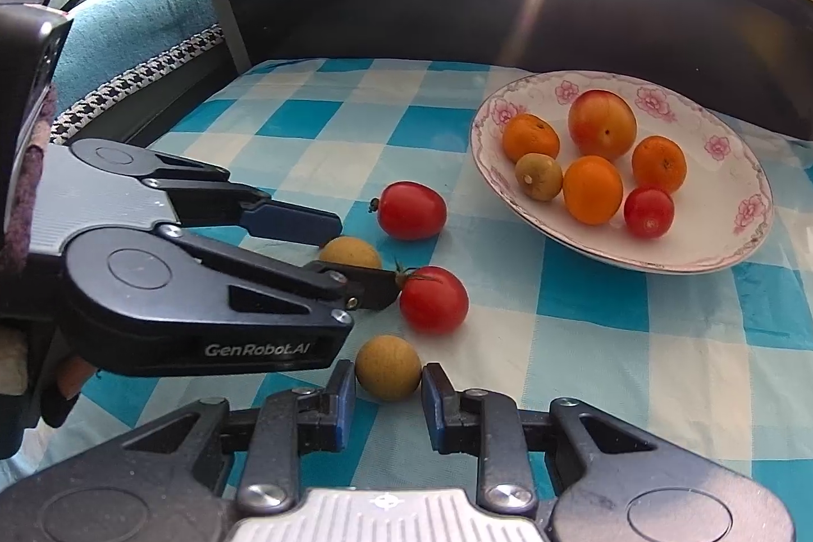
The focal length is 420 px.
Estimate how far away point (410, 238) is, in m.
0.213
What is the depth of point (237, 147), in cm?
30.4
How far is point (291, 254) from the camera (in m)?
0.229
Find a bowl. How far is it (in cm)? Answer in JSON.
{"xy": [719, 233], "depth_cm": 17.0}
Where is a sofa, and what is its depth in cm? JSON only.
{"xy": [129, 14], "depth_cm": 31.9}
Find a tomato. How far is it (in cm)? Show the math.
Location: (433, 300)
Edge pixels: (399, 296), (469, 305)
Span in pixels = sqrt((469 - 399)^2 + (305 - 296)^2) = 71 px
True span ≈ 3.0 cm
Distance = focal length * true span / span in pixels = 420 * 3.0 / 71 = 17.7 cm
